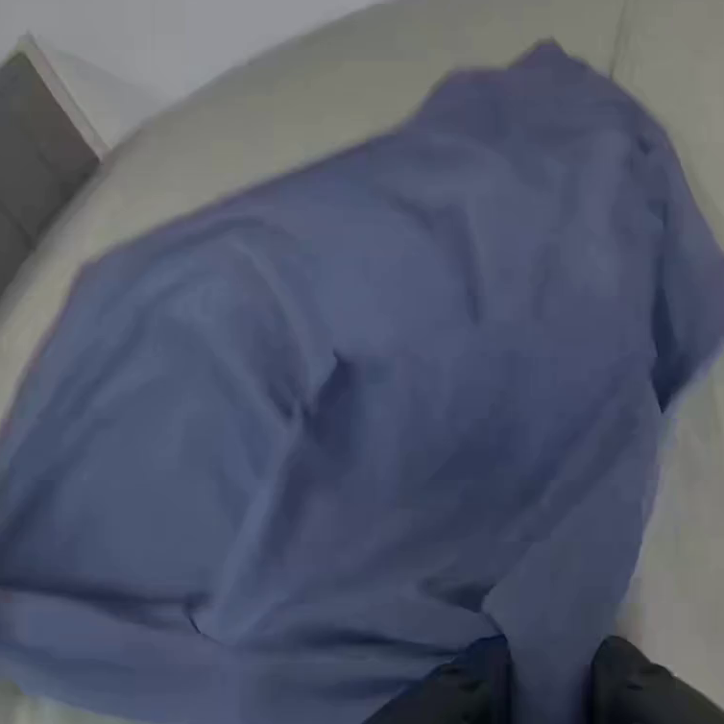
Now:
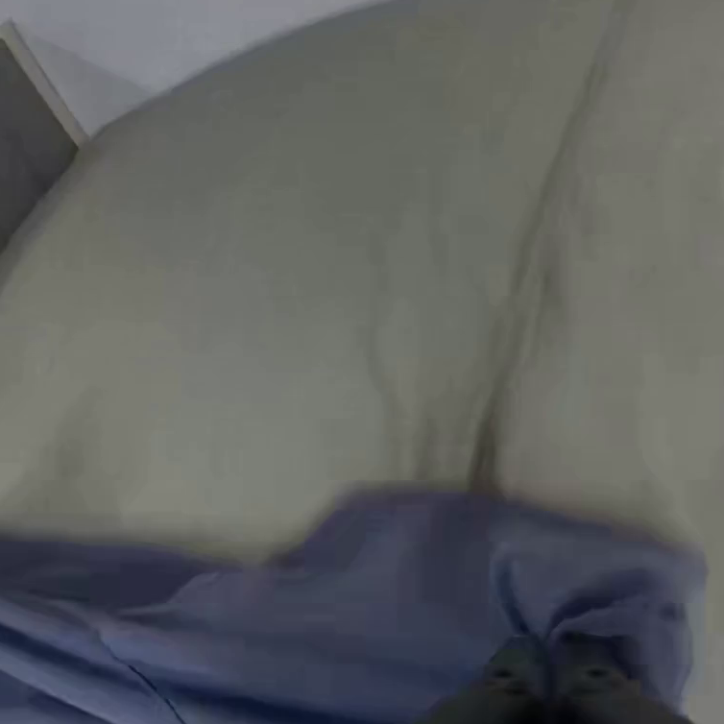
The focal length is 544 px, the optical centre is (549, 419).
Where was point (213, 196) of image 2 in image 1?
[258, 160]
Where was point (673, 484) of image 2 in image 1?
out of view
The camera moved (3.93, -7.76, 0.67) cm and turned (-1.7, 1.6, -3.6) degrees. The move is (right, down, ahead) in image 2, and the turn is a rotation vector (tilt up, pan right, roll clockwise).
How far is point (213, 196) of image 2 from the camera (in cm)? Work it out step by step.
In image 1: (258, 160)
Lens distortion: too large to triangulate
Depth by eye ≈ 44.9 cm
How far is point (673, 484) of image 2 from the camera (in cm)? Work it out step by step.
In image 1: out of view, so can't triangulate
Depth by eye ≈ 23.3 cm
